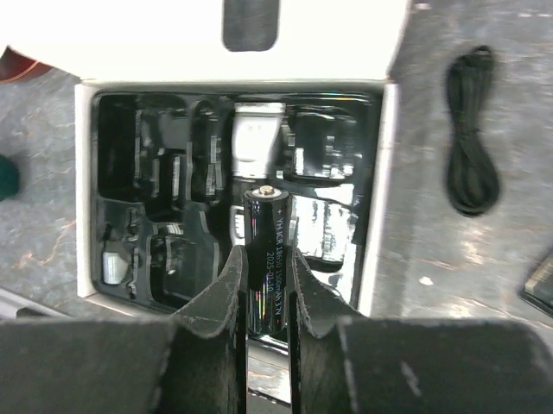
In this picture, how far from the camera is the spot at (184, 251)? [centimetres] 29.3 centimetres
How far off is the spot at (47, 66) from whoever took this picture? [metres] 0.389 metres
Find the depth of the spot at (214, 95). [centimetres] 25.8 centimetres
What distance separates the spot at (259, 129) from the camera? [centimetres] 25.7 centimetres
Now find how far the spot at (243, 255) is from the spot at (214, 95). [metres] 0.168 metres
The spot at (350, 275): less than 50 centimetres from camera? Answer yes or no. yes
